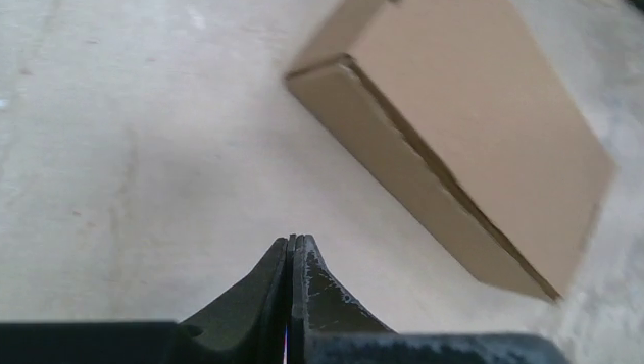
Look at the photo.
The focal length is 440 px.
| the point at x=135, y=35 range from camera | 16.9 centimetres. |
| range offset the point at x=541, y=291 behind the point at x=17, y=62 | 8.3 centimetres. |
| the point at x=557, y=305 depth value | 32.3 centimetres. |
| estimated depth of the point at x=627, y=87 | 37.5 centimetres. |
